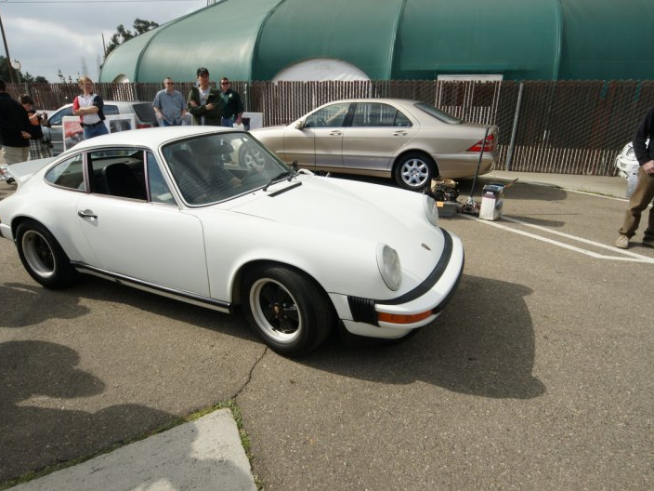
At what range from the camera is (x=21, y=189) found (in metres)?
3.91

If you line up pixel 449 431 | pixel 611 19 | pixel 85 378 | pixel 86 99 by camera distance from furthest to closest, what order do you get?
pixel 611 19
pixel 86 99
pixel 85 378
pixel 449 431

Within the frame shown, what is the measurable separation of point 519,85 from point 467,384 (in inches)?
385

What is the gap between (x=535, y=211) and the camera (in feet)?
22.4

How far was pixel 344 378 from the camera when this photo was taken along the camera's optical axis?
2.73m

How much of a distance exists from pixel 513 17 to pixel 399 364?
1332cm

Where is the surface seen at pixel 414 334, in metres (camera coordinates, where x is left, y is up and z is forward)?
(-0.60, -0.61, 2.89)

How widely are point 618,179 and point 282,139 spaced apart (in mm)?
7842

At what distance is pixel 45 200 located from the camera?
11.8 ft

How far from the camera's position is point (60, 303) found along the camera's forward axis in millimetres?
3709

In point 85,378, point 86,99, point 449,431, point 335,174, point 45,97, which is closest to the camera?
point 449,431

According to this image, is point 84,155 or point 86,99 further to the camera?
point 86,99

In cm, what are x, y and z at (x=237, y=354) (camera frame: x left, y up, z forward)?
(63, -77, 298)

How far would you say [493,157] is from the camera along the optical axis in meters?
7.32

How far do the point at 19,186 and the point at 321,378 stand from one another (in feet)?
11.8

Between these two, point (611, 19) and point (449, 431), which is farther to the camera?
point (611, 19)

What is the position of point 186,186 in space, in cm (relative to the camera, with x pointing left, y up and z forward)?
(103, 43, 309)

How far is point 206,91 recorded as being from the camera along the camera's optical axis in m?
8.16

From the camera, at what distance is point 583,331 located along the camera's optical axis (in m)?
3.25

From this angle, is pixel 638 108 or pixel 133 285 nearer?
pixel 133 285

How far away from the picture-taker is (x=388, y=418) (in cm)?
239

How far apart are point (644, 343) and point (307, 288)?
2527 mm

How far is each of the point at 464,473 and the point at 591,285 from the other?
9.20ft
